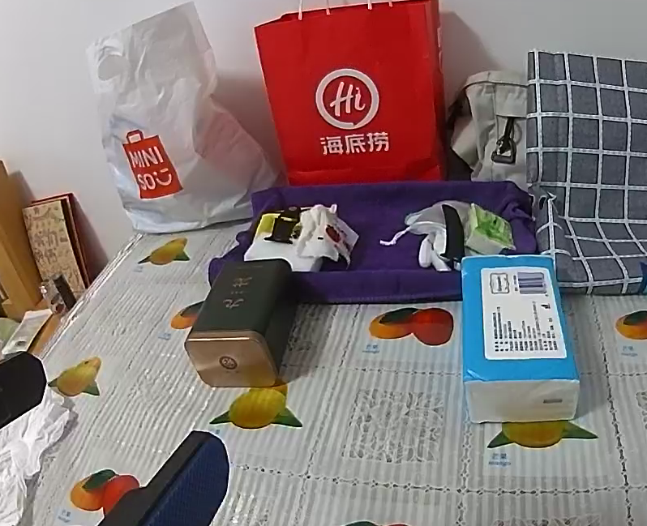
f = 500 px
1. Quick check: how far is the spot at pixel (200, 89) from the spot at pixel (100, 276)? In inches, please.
I'd say 12.2 in.
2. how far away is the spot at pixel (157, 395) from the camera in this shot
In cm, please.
Estimated at 48.3 cm.
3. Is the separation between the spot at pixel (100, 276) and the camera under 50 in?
yes
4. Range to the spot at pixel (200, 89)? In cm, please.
Roughly 62.1 cm from the viewpoint.
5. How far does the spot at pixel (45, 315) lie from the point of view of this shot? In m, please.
0.992 m, roughly.
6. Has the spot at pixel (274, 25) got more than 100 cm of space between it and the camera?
no
